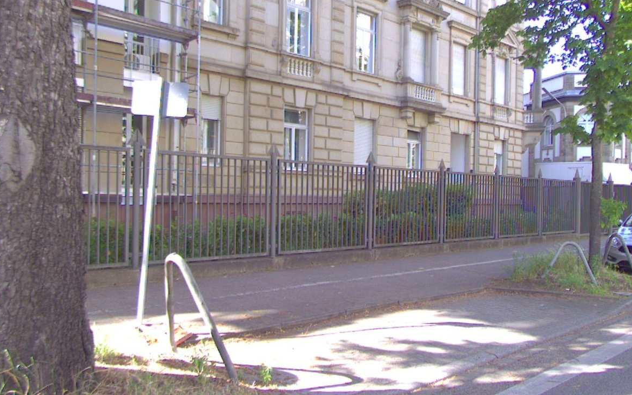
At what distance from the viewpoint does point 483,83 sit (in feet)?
79.5

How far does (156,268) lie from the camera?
8236 mm

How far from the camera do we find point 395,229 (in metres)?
12.1

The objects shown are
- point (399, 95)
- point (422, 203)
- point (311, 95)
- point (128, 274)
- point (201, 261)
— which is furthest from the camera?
point (399, 95)

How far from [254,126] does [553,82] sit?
92.6 feet

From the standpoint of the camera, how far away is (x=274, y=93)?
55.0ft

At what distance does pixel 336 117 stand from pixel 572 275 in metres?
11.0

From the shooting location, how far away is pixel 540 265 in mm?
9762

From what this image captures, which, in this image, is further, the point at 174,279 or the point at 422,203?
the point at 422,203

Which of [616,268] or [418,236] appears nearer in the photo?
[616,268]

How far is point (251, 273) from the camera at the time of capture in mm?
9091

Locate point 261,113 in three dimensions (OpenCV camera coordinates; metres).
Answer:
(-1.65, -2.48, 16.39)

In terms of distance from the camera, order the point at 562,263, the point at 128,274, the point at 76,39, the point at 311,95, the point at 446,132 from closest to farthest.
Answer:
the point at 76,39
the point at 128,274
the point at 562,263
the point at 311,95
the point at 446,132

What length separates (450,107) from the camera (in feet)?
75.2

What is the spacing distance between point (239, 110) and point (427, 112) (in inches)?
356

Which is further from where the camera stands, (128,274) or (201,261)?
(201,261)

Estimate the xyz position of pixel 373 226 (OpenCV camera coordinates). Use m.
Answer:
(1.28, 0.60, 11.77)

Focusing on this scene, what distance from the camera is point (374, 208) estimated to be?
38.7 feet

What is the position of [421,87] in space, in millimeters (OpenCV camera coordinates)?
(4249, -4248, 21335)

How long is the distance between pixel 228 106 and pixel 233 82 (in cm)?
69

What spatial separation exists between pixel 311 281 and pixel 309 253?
74.6 inches

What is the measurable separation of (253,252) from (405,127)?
42.2 ft

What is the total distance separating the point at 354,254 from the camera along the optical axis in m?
10.9
